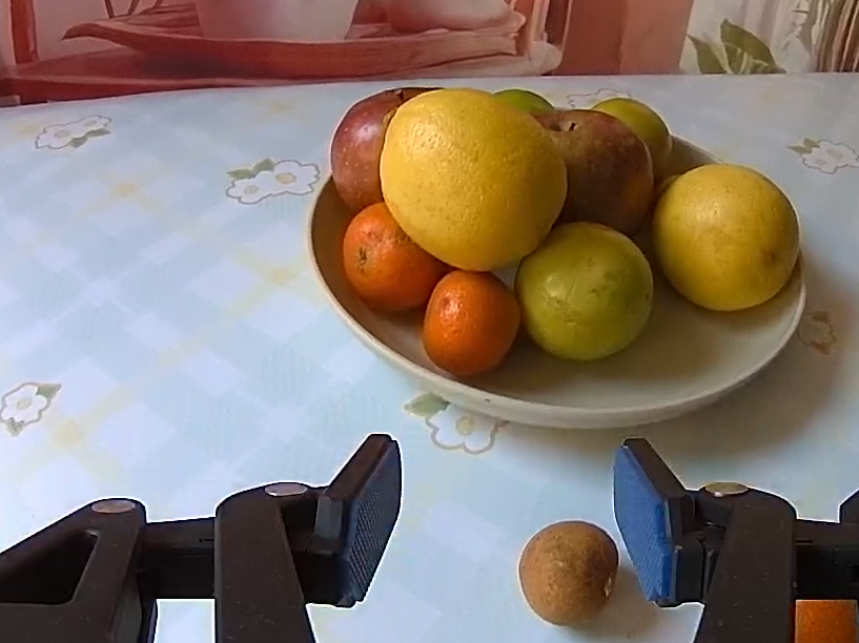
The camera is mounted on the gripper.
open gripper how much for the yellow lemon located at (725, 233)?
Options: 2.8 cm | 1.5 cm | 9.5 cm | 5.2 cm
5.2 cm

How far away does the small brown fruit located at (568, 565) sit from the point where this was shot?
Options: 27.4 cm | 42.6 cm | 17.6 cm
17.6 cm

